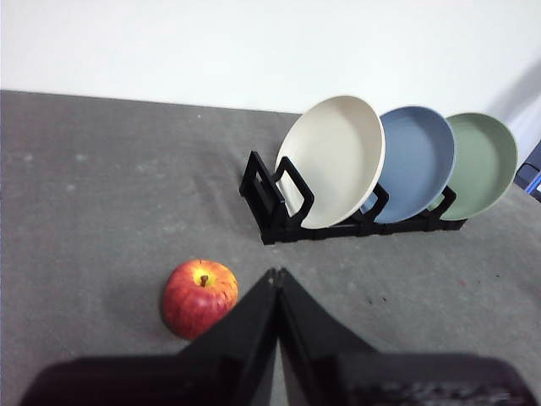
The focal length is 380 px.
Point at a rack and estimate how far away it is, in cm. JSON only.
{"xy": [259, 190], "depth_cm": 55.4}
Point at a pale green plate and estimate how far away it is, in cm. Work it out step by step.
Pixel: (487, 154)
Edge pixels: (478, 213), (483, 114)
Apparent span = sqrt((483 - 478)**2 + (213 - 114)**2) = 99 px
True span ~ 17.8 cm
Distance from the camera = focal length * true span / apparent span = 380 * 17.8 / 99 = 68.3 cm
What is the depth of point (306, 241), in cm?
55.9
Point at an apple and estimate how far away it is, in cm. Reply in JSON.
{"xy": [201, 289], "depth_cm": 36.0}
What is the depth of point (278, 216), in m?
0.503
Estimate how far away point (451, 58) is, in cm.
95.7
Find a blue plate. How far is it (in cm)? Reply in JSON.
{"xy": [419, 139], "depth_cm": 61.6}
